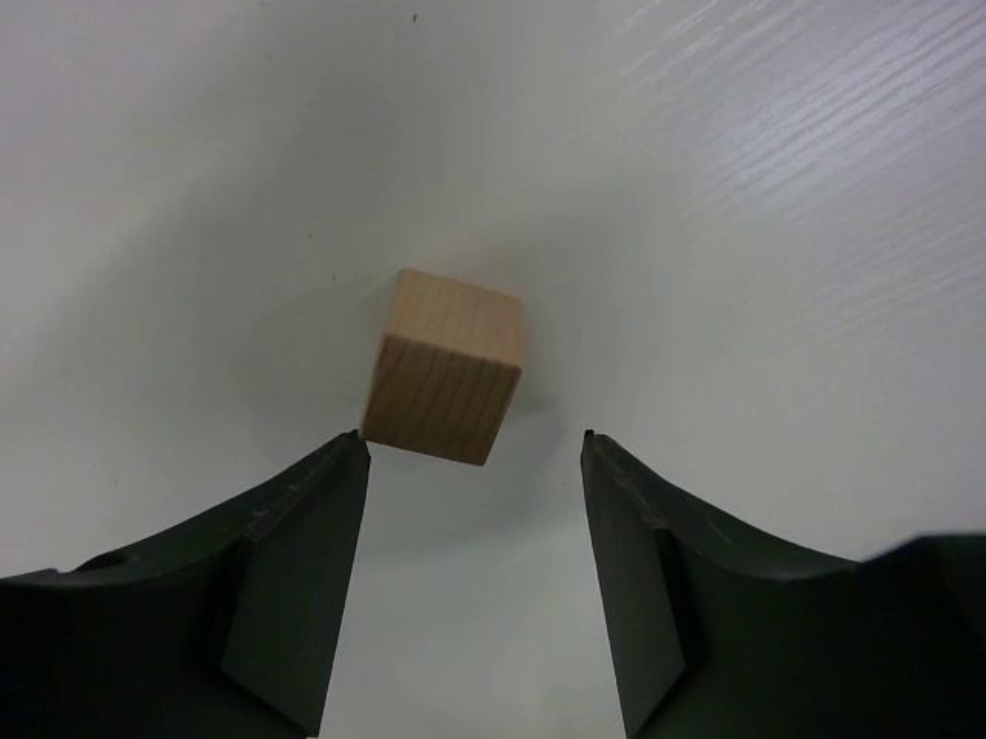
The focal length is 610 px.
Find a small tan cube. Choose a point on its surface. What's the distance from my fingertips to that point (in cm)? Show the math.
Where the fingertips would meet: at (471, 445), depth ≈ 14.9 cm
Small tan cube: at (450, 361), depth ≈ 12.5 cm
Forward = object depth − fingertip depth = 12.5 − 14.9 = -2.4 cm
Right of the fingertips ≈ -0.3 cm
Down from the fingertips ≈ -2.0 cm
Total distance = √(forward² + right² + down²) = √((-2.4)² + (-0.3)² + (-2.0)²) = 3.1 cm
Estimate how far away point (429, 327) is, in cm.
12.7
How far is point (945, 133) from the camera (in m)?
0.124
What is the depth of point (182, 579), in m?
0.063
